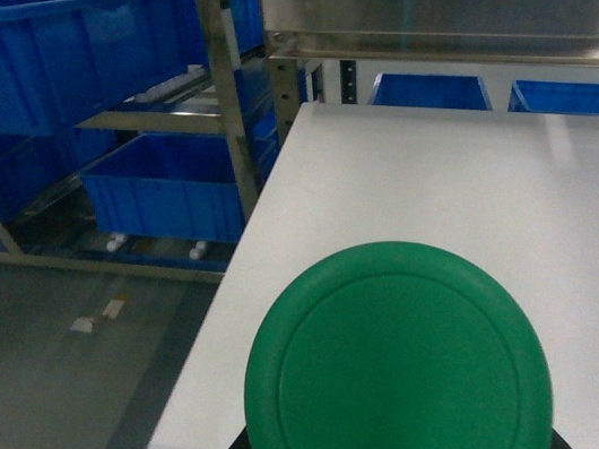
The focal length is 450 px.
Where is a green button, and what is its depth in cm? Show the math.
Position in the image: (399, 376)
Edge pixels: (245, 373), (548, 373)
Apparent size = 548 - 245 = 303 px
Real size ≈ 4.4 cm
Depth = focal length × real size / apparent size = 450 × 4.4 / 303 = 6.5 cm
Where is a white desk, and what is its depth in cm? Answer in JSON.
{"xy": [504, 179], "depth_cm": 50.5}
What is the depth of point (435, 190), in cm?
49.8
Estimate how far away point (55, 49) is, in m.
0.650
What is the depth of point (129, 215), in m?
1.189
